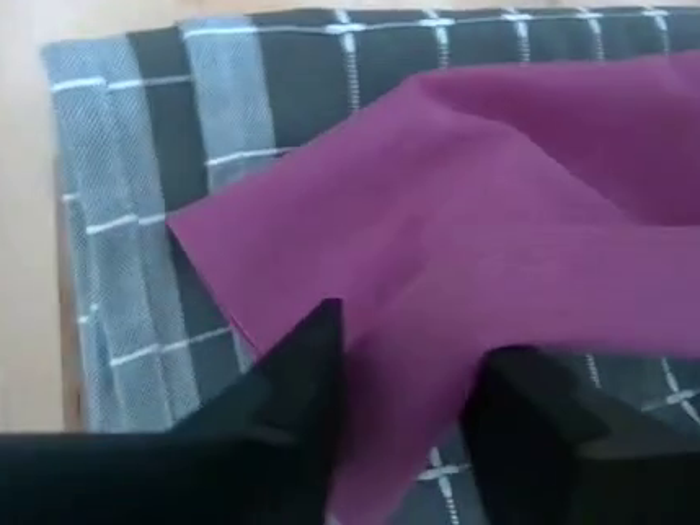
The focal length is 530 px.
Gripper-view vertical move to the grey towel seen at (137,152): up
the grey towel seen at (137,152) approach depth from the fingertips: 36 millimetres
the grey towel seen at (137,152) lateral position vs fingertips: 65 millimetres to the left
